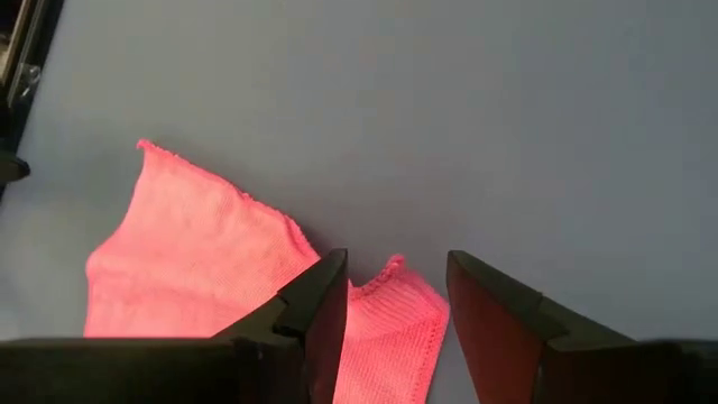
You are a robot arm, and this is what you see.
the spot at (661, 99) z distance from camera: 5.4 inches.
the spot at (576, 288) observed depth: 5.5 inches.
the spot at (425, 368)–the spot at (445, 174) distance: 3.5 inches.
